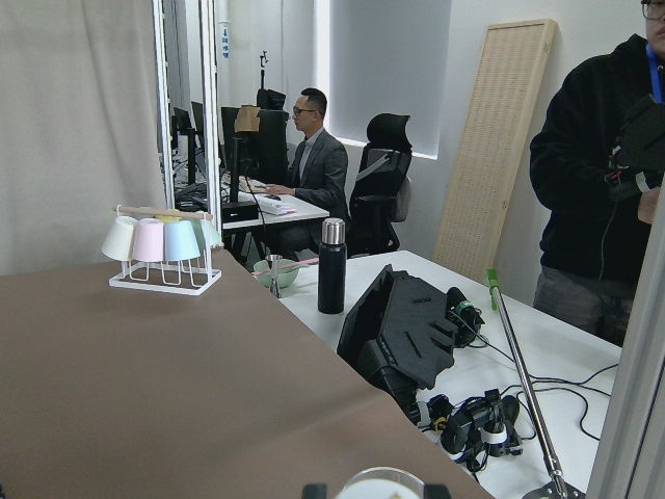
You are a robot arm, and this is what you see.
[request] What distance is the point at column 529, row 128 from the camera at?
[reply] Around 253.0 cm
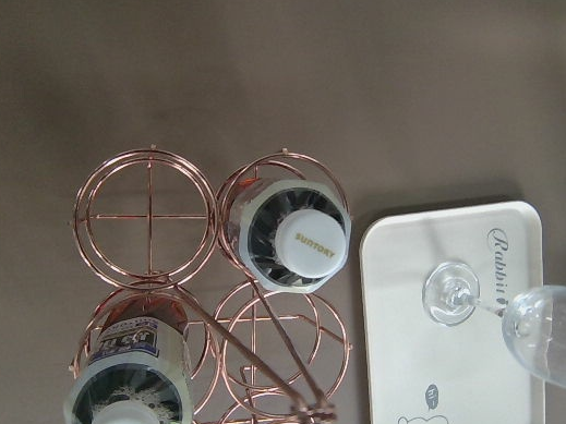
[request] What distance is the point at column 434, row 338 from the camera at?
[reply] Around 54.8 cm
